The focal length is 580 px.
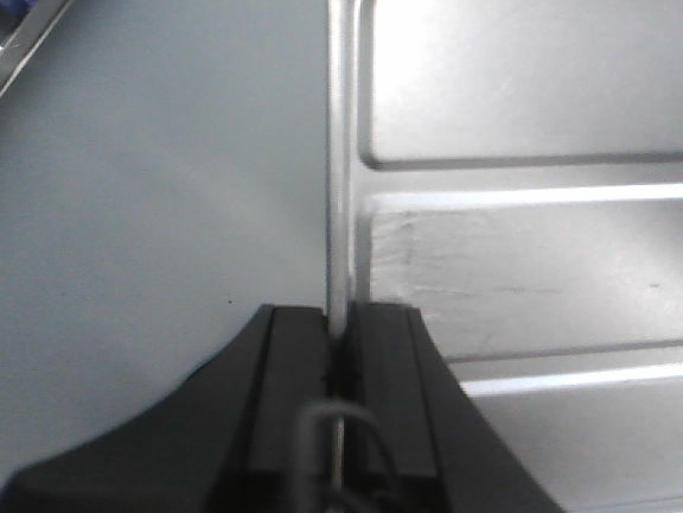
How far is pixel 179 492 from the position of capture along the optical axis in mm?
61

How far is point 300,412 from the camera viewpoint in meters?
0.081

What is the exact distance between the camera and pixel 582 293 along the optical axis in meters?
0.131

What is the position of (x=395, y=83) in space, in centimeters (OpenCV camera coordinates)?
(1.0, -3.3, 11.1)

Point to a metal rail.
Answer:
[20, 45]

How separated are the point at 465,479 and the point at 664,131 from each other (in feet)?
0.301

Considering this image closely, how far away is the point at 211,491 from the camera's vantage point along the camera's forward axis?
6.6 cm

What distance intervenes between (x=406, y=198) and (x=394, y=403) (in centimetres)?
4.7

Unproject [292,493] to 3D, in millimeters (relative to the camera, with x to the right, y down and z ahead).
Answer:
(-5, 25, 63)

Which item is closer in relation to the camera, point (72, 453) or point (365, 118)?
point (72, 453)

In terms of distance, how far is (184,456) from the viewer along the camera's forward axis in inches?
2.70

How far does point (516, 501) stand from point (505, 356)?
0.074 meters

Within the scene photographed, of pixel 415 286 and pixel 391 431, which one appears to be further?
pixel 415 286

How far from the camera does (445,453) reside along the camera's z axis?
0.235 feet

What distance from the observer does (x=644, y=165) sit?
0.123m

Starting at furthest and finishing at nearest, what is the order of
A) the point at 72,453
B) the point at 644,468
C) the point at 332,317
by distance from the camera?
the point at 644,468, the point at 332,317, the point at 72,453

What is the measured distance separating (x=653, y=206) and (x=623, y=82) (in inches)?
1.08

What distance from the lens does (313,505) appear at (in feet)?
0.203
